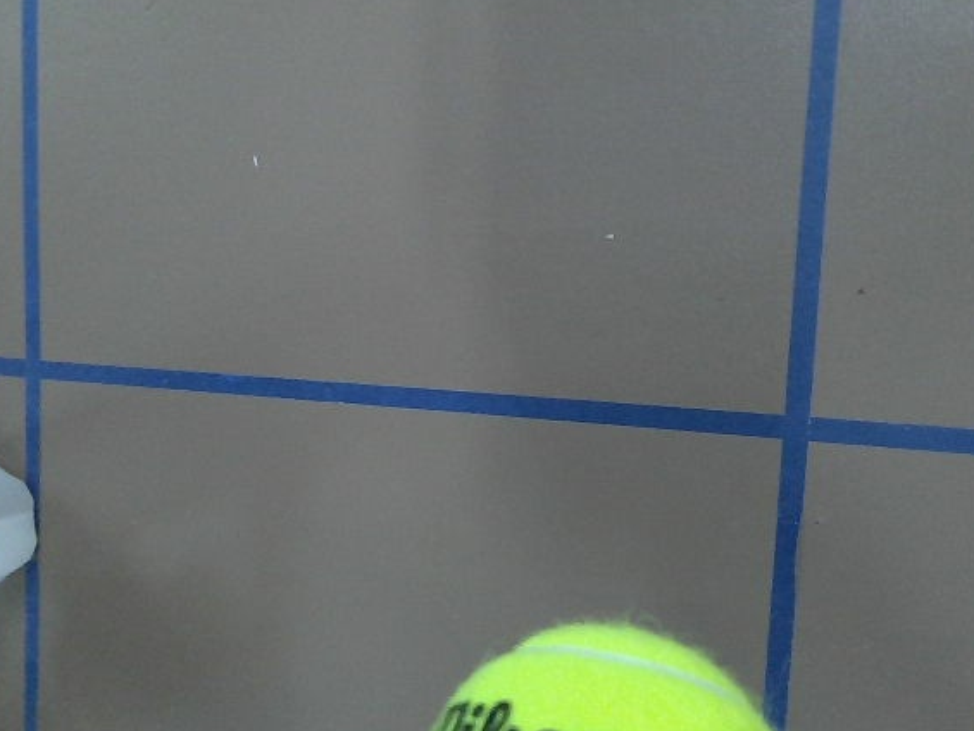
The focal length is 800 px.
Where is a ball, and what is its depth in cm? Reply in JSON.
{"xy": [595, 709], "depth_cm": 11.6}
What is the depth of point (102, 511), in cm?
44.1
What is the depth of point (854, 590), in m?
0.337
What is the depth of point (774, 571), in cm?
34.6
